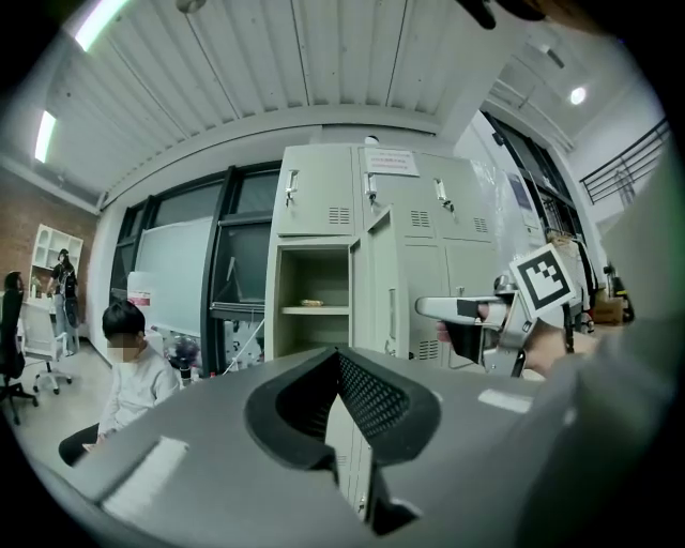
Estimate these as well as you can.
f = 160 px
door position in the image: (376, 278)
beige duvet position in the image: not found
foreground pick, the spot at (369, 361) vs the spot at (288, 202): spot at (369, 361)
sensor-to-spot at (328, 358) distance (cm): 10
